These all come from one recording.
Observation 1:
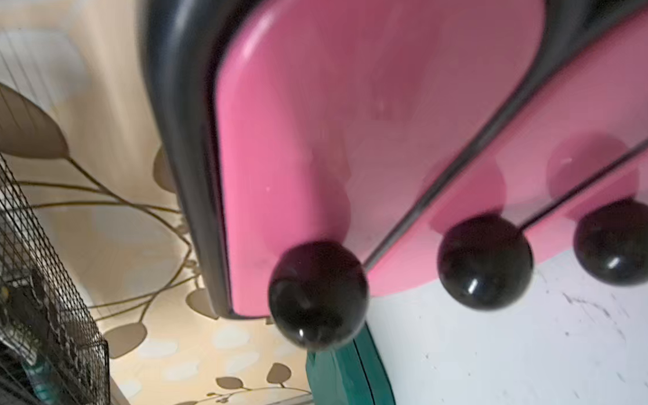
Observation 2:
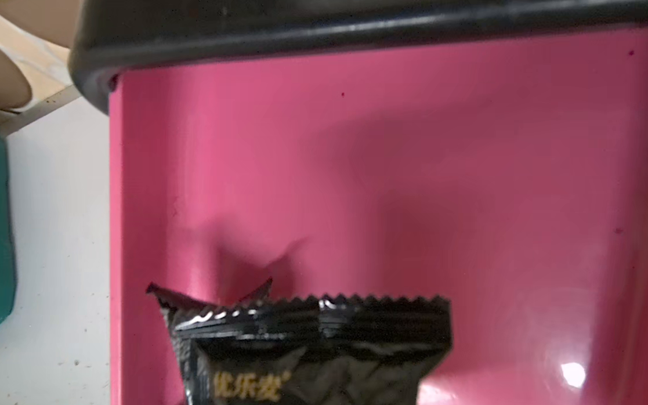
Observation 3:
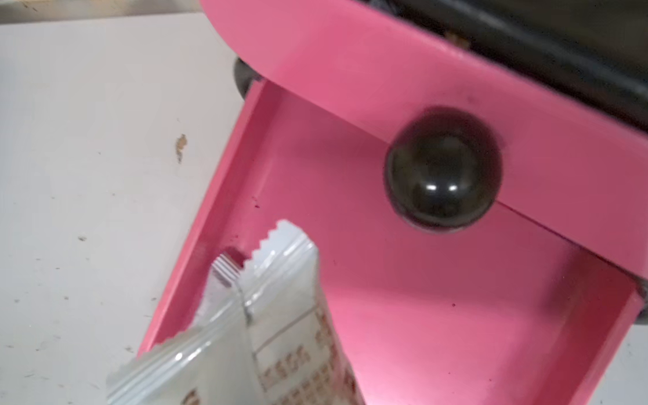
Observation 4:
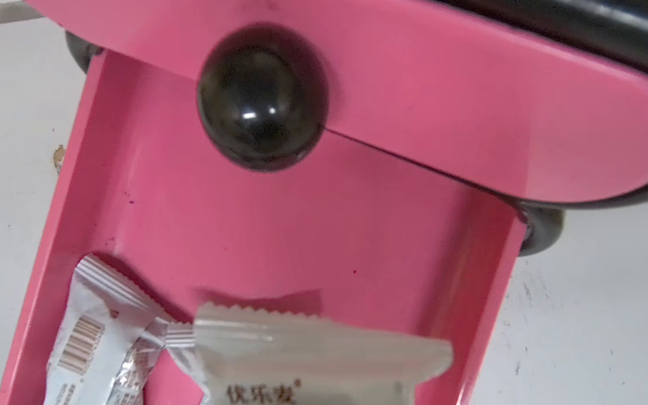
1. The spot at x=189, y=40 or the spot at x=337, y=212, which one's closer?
the spot at x=189, y=40
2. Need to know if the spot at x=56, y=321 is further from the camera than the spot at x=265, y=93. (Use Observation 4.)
yes
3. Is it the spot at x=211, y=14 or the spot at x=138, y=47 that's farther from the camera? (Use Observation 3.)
the spot at x=138, y=47
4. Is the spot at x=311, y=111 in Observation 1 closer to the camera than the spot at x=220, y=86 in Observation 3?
yes
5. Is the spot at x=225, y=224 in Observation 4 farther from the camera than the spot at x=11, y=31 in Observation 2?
no
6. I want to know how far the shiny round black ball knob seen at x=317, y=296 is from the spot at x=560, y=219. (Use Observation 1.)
3.8in
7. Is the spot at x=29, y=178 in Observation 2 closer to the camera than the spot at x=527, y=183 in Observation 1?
no
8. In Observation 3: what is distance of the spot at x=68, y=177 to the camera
11.1in
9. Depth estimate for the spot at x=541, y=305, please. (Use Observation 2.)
4.5in
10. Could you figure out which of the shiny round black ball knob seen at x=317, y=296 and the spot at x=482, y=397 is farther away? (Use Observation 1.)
the spot at x=482, y=397
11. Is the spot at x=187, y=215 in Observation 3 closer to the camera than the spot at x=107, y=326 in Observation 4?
no
